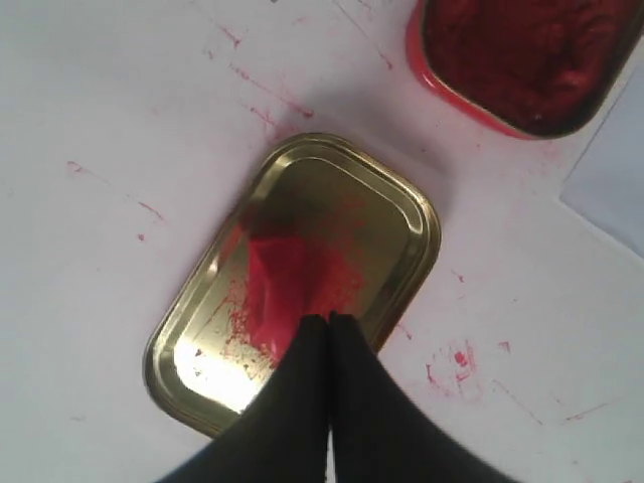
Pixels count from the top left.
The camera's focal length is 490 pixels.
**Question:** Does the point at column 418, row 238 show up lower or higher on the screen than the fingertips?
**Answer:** Higher.

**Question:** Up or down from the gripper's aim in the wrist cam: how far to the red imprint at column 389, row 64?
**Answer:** 59 mm up.

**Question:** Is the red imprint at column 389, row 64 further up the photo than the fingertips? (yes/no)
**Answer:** Yes.

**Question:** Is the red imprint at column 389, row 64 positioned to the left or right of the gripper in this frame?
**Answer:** Right.

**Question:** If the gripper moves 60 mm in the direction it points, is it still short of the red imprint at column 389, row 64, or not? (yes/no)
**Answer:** Yes.

